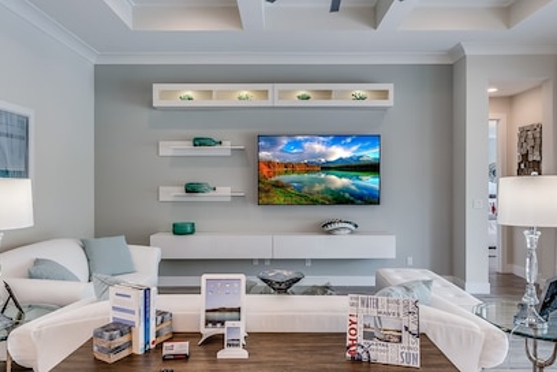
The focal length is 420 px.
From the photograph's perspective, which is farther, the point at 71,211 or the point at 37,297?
the point at 71,211

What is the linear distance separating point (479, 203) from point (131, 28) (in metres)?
4.34

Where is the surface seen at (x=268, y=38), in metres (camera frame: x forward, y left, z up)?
(4.65, 0.11, 1.63)

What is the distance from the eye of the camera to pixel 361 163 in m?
5.16

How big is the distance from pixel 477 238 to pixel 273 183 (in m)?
2.49

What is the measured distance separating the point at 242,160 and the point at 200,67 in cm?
128

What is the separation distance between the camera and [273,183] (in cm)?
520

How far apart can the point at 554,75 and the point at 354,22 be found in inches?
98.6

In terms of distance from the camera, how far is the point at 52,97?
436 centimetres

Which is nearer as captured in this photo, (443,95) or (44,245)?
(44,245)

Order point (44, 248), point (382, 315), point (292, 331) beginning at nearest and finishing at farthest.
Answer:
point (382, 315), point (292, 331), point (44, 248)

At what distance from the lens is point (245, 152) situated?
529 centimetres

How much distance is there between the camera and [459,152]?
16.5 feet

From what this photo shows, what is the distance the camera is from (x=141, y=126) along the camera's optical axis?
209 inches

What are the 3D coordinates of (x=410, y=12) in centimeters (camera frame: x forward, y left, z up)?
(424, -135, 176)

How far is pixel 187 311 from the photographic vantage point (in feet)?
5.62

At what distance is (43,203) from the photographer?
4.19m

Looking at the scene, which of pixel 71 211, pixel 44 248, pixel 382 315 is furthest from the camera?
pixel 71 211

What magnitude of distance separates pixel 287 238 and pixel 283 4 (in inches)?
101

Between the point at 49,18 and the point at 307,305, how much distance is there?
3.94 meters

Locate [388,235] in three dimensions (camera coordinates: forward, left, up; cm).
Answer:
(493, -130, -59)

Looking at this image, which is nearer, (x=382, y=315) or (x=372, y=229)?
(x=382, y=315)

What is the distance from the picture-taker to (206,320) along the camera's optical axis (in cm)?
157
